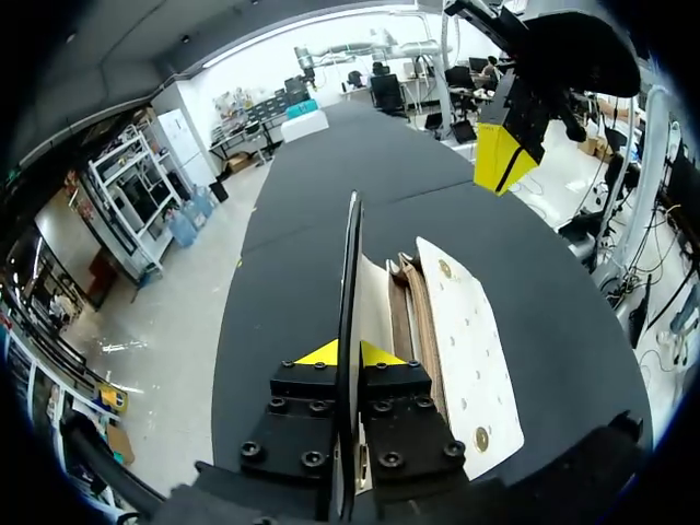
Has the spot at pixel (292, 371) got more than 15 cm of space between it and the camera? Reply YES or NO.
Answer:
NO
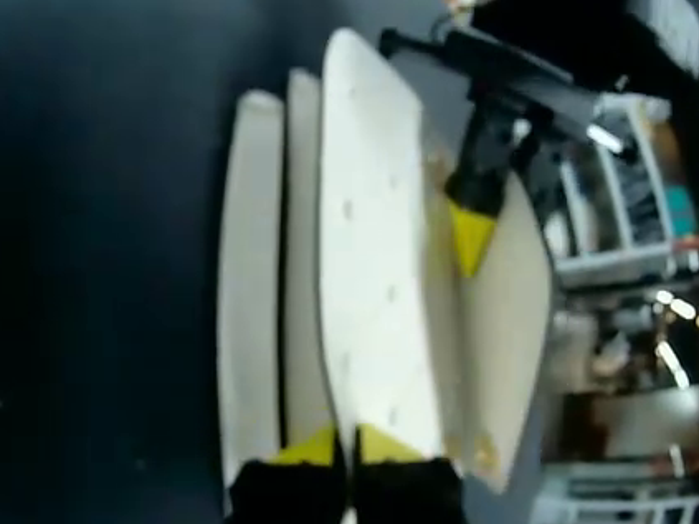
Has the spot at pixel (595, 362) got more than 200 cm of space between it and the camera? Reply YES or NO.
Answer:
YES
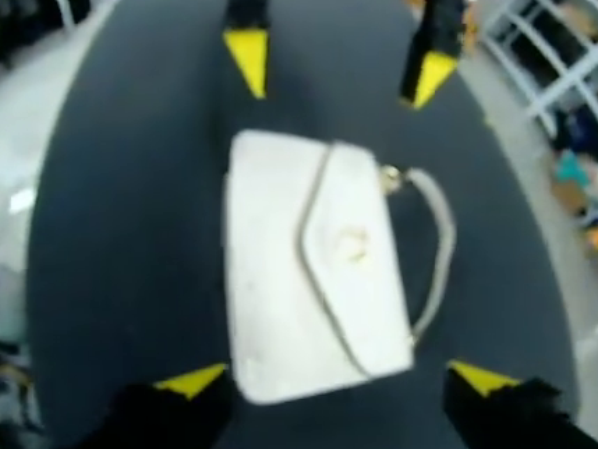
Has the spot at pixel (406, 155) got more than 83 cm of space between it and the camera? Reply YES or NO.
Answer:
NO
